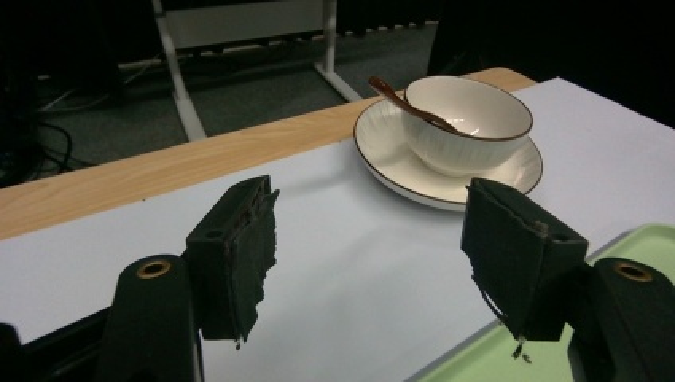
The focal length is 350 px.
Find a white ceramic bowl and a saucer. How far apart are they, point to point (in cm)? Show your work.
White ceramic bowl: pixel (487, 115), depth ≈ 34.3 cm
Saucer: pixel (381, 129), depth ≈ 37.8 cm
Offset across the image ≈ 10.2 cm
Depth offset = 37.8 - 34.3 = 3.5 cm
Straight-line distance = √(offset across the image² + depth offset²) = √(10.2² + 3.5²) = 10.8 cm
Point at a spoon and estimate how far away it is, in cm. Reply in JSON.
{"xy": [386, 86], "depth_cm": 22.1}
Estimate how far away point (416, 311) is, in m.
0.241
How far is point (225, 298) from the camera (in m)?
0.073
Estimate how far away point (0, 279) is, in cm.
24.1
